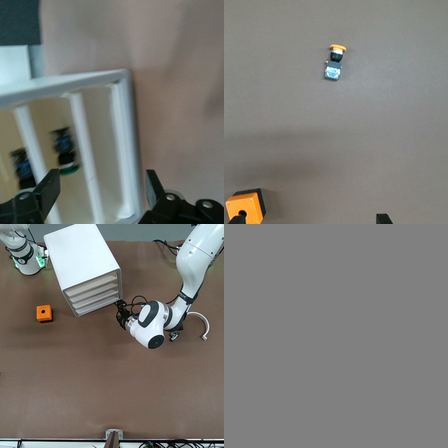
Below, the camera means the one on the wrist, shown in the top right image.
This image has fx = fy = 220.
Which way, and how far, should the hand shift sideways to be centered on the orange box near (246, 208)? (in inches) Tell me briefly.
About 7.2 inches left.
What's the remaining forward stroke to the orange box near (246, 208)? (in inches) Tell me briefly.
Roughly 14.7 inches.
